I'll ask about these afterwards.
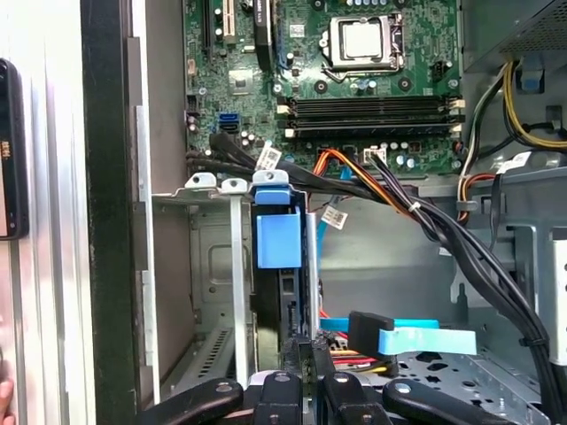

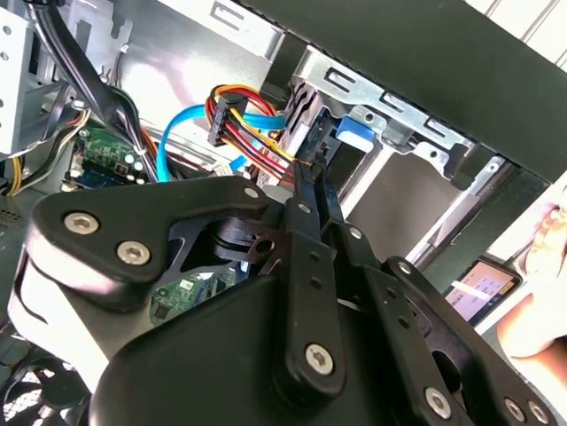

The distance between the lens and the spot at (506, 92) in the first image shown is 29.1 centimetres.
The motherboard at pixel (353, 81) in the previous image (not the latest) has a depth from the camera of 31.0 centimetres.
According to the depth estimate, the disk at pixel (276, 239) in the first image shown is 17.1 centimetres from the camera.
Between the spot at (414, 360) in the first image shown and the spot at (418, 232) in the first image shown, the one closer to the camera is the spot at (414, 360) in the first image shown.
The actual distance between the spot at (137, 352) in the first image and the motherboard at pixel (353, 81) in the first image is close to 27.0 centimetres.
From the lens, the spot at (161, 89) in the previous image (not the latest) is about 24.2 centimetres away.
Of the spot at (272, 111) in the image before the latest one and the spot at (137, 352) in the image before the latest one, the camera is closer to the spot at (137, 352) in the image before the latest one.
